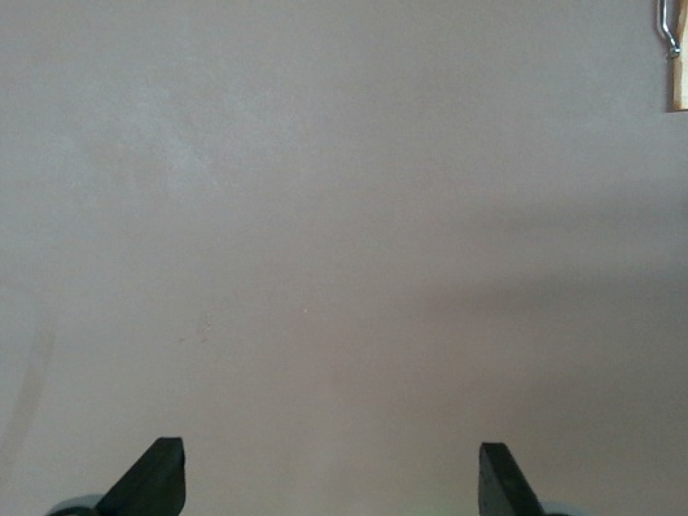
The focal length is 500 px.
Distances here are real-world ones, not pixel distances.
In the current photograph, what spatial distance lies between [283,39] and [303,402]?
448 mm

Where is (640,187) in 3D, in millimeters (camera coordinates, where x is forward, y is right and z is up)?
(590, 357, 85)

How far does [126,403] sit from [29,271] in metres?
0.21

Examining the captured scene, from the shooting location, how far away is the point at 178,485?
0.15 meters

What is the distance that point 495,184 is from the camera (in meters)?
0.60

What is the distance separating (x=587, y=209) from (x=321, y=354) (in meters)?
0.38

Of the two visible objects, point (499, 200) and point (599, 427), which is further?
point (599, 427)

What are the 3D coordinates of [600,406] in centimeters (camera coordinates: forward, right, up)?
(64.4, 34.2, -19.8)

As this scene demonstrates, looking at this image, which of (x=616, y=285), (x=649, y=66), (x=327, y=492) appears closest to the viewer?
(x=649, y=66)

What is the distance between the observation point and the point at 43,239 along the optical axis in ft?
2.10

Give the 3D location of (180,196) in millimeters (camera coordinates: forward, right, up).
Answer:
(623, -198, 74)

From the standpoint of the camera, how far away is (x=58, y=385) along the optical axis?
26.69 inches

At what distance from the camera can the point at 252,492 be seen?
69.4 centimetres

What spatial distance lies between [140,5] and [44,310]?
393 millimetres

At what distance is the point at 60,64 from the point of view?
0.60 m

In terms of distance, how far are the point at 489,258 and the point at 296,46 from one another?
1.109ft

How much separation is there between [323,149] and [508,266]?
0.27 metres

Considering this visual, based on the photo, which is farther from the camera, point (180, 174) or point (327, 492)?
point (327, 492)

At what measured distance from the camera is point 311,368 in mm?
655

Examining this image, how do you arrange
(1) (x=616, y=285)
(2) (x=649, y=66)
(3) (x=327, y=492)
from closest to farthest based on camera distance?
(2) (x=649, y=66) → (1) (x=616, y=285) → (3) (x=327, y=492)

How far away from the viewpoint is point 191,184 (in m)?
0.62

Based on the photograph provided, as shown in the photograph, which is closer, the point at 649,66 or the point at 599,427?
the point at 649,66

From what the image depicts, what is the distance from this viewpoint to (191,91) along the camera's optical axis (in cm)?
59.9
